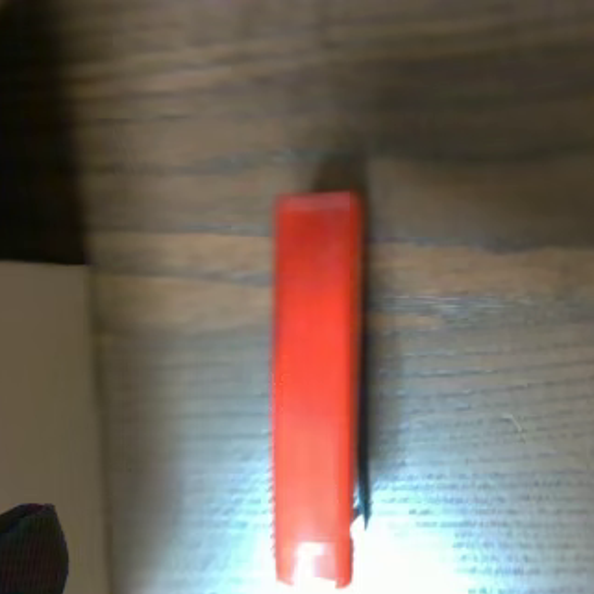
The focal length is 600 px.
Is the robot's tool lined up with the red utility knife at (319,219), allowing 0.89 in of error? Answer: No
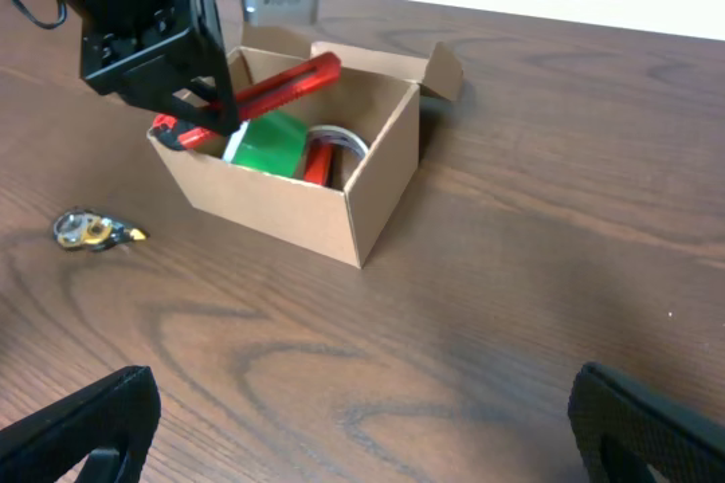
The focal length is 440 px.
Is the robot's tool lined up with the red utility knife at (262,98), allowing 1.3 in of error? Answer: No
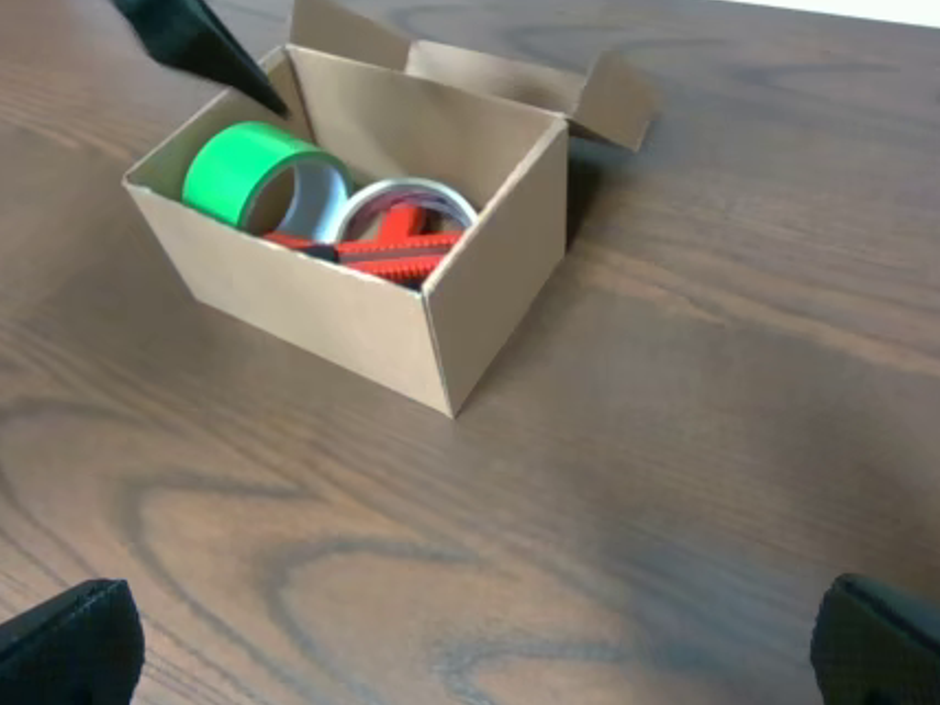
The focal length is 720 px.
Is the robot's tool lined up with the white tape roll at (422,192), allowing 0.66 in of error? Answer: No
